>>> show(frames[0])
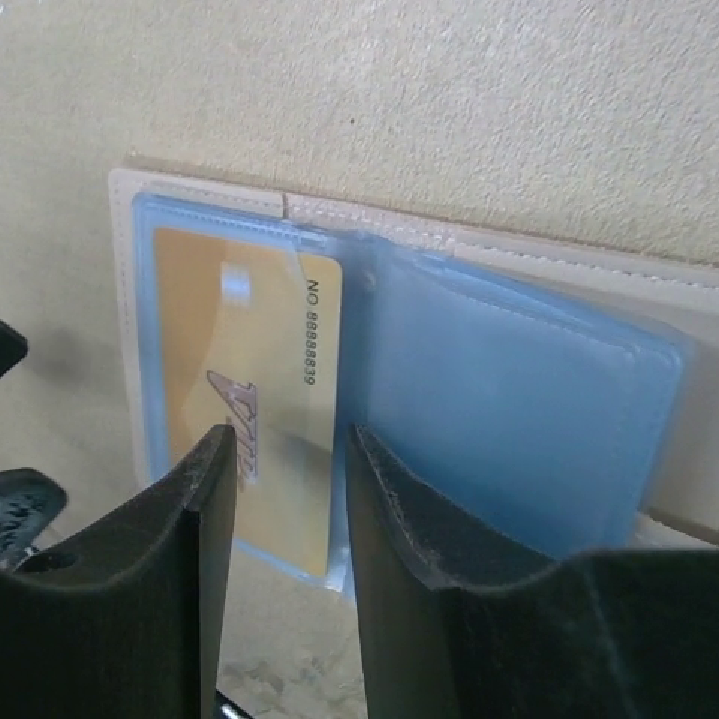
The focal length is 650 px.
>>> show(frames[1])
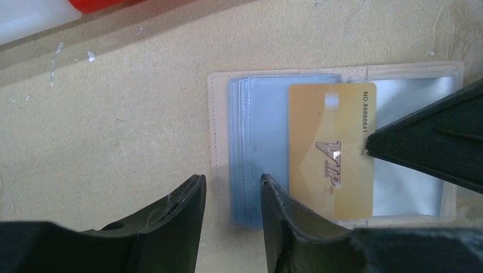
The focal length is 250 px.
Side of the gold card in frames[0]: left.
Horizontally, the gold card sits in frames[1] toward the right.
